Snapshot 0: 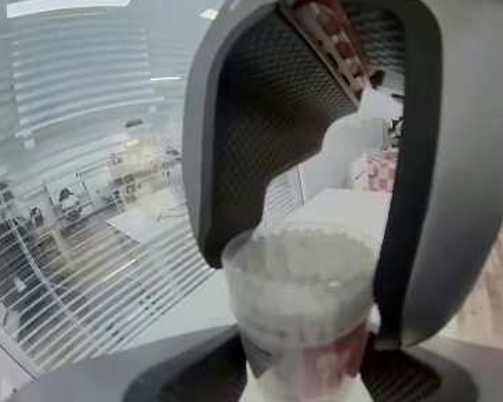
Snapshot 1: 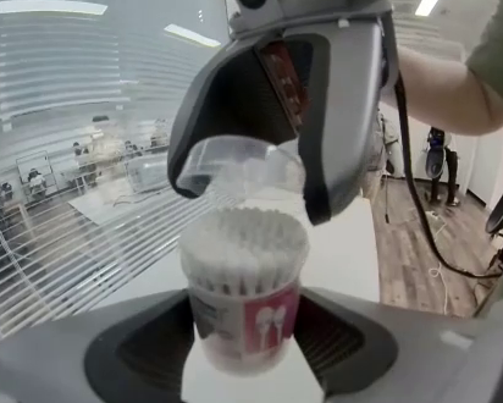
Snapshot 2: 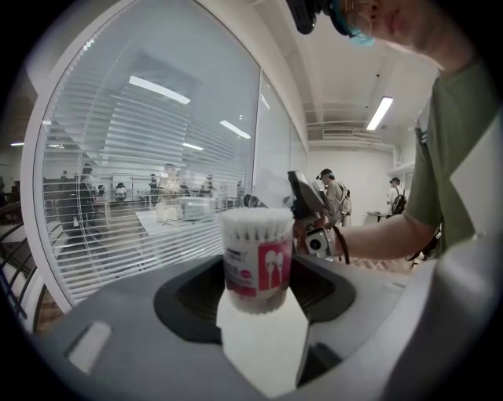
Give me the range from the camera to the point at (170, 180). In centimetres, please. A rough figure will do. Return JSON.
{"estimate_cm": 42}
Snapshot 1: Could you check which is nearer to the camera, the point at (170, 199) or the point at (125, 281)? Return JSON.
{"estimate": "point at (125, 281)"}
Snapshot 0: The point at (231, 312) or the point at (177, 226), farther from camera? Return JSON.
{"estimate": "point at (177, 226)"}
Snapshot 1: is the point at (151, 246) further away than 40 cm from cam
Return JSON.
{"estimate": true}
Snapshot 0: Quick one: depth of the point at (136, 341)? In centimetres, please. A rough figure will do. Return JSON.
{"estimate_cm": 40}
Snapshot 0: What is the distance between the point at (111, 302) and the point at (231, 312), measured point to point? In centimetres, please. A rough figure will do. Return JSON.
{"estimate_cm": 28}
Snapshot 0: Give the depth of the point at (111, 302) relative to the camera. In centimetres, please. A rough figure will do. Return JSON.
{"estimate_cm": 42}
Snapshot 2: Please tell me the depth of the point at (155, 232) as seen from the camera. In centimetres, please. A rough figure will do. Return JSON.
{"estimate_cm": 38}
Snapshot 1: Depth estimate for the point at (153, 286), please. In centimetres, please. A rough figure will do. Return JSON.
{"estimate_cm": 42}
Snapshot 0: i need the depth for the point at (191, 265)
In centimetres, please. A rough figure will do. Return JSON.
{"estimate_cm": 57}
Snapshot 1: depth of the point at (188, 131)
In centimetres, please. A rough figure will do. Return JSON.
{"estimate_cm": 8}
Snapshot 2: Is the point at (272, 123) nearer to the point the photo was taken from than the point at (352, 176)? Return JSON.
{"estimate": true}
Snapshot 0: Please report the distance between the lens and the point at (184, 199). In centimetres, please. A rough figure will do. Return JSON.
{"estimate_cm": 56}
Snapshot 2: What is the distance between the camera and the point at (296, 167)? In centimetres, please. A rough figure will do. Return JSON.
{"estimate_cm": 223}
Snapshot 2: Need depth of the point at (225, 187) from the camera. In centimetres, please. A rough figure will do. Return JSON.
{"estimate_cm": 68}
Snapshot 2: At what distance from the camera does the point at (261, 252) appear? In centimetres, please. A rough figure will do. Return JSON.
{"estimate_cm": 6}
